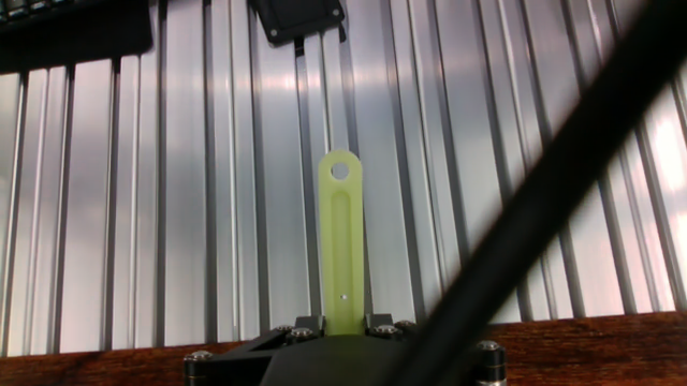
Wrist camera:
how far away is pixel (525, 353) from the camera in this shot
roughly 36.2 centimeters
Pixel (595, 285) — depth?
roughly 37.4 centimeters
Depth to pixel (111, 33), please.
roughly 42.4 centimeters
